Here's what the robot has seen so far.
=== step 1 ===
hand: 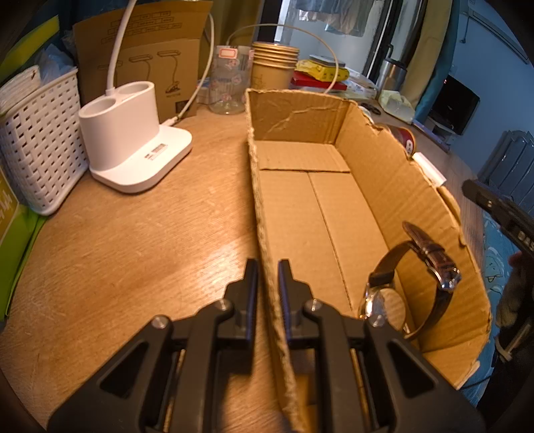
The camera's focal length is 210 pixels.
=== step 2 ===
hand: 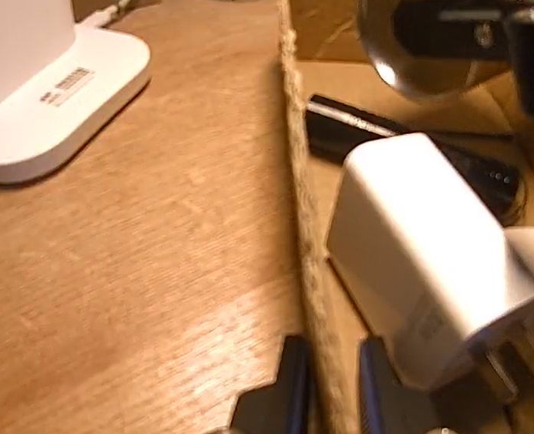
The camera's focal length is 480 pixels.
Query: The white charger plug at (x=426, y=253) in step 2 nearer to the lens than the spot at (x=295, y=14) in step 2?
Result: yes
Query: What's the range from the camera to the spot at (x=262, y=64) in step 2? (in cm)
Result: 22.9 cm
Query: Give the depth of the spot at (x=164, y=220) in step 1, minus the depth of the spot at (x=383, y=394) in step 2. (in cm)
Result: 5.4 cm
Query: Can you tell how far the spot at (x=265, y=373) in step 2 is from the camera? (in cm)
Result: 12.7 cm
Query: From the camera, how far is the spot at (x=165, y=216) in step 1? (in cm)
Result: 14.6 cm
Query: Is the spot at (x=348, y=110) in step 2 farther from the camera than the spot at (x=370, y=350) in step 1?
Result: yes
